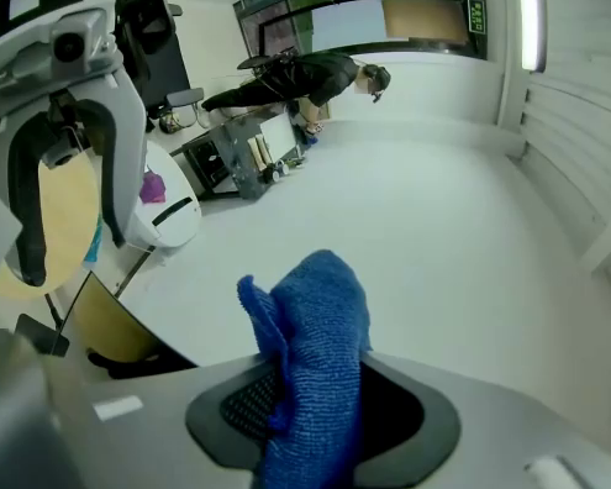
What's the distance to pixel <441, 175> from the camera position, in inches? about 40.9 in
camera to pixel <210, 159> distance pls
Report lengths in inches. about 51.9 in
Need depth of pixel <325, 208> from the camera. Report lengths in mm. about 1046 mm
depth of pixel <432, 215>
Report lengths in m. about 0.832 m
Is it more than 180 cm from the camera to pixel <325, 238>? no
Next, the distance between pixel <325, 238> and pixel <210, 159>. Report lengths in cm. about 111.8 cm
